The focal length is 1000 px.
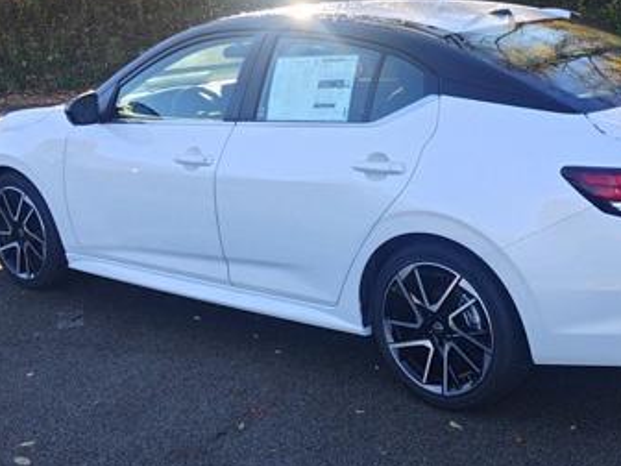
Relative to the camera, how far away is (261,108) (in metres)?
4.41

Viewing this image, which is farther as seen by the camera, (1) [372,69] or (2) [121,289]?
(2) [121,289]

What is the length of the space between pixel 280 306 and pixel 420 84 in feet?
3.94

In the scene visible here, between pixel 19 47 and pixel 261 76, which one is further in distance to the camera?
pixel 19 47

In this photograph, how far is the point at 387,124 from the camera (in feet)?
12.9

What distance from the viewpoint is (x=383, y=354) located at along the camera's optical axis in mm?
4139

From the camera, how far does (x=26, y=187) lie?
18.3 feet

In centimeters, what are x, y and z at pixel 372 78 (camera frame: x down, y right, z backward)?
(-63, 25, -406)

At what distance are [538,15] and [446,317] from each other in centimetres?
160

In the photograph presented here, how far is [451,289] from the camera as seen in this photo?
377cm

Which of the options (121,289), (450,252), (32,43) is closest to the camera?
(450,252)

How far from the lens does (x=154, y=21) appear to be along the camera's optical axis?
49.0 feet

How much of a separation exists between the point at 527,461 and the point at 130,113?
103 inches

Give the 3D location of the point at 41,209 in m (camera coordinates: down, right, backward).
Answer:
(-0.13, -1.43, -5.51)

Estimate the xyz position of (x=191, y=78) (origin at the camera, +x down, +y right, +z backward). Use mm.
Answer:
(-741, -566, -4838)

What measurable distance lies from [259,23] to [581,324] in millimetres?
2065

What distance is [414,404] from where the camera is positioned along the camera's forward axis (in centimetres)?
407

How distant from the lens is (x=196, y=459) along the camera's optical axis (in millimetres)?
3804

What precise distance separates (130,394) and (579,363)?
1.95 meters

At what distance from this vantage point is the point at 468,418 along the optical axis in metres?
3.89

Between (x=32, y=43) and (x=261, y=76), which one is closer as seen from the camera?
(x=261, y=76)

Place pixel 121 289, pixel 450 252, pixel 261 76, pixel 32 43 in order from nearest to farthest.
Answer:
pixel 450 252 < pixel 261 76 < pixel 121 289 < pixel 32 43

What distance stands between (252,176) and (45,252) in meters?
1.74
